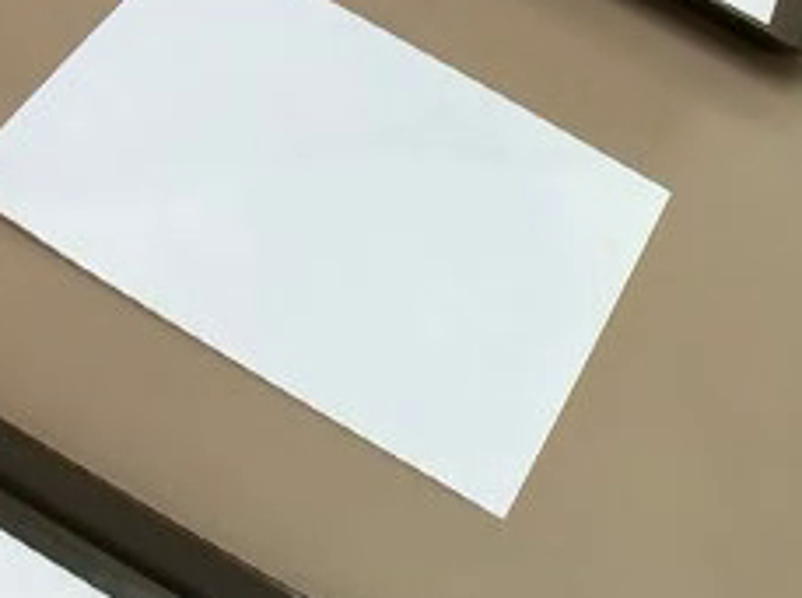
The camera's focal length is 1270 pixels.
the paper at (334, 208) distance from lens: 23.8 in
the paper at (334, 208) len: 11.5 in
